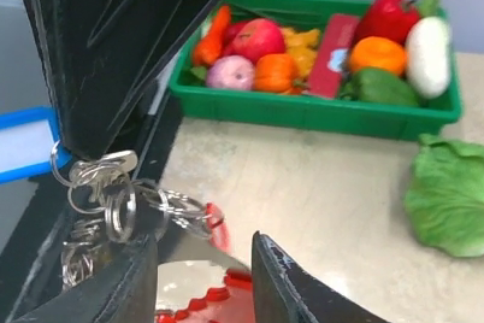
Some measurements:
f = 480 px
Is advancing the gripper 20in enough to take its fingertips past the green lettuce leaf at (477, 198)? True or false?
true
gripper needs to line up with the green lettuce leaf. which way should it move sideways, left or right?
right
